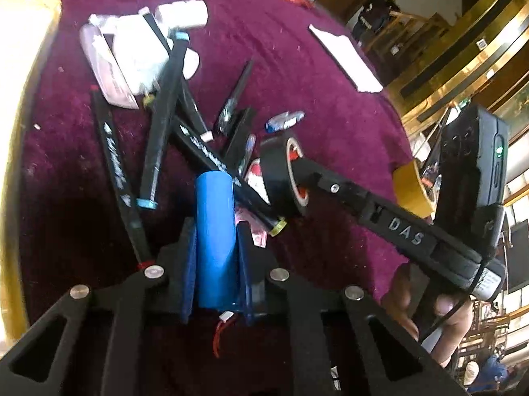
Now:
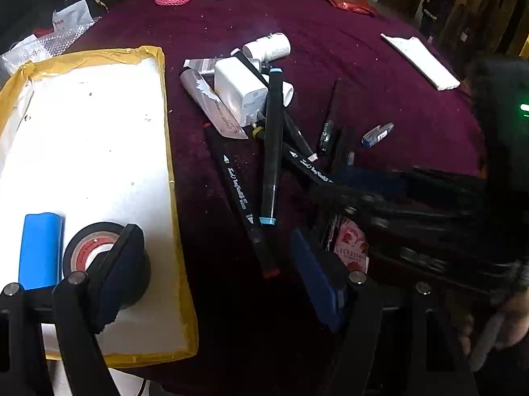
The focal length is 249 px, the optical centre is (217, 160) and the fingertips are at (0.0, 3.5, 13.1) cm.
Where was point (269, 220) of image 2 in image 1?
[149, 203]
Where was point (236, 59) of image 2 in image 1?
[143, 20]
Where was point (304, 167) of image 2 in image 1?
[194, 146]
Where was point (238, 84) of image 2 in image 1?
[137, 46]
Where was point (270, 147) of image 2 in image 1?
[158, 119]
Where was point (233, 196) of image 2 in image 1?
[110, 172]
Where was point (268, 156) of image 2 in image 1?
[154, 129]
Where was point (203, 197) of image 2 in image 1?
[77, 170]
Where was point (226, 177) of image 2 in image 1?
[104, 149]
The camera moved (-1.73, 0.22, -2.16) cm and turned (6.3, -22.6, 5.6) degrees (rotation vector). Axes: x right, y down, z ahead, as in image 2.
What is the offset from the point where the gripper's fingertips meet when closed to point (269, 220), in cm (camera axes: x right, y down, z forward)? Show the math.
Match in image 1: (149, 203)
Lens distortion: too large to triangulate
Estimated depth ≈ 17.8 cm
Right of the camera ≈ 3.9 cm
Down from the camera ≈ 4.4 cm
From the fingertips = (right, down, depth) - fingertips = (3.9, 4.4, 17.8) - (0.0, 3.5, 13.1) = (3.9, 0.9, 4.7) cm
Would the fingertips close on that exact spot? no
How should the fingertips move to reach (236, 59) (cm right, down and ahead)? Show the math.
Match in image 1: (143, 20)
Lens distortion: too large to triangulate
Estimated depth ≈ 23.9 cm
Right of the camera ≈ 2.0 cm
Down from the camera ≈ -10.3 cm
From the fingertips = (right, down, depth) - fingertips = (2.0, -10.3, 23.9) - (0.0, 3.5, 13.1) = (2.0, -13.8, 10.8) cm
Would the fingertips close on that exact spot? no
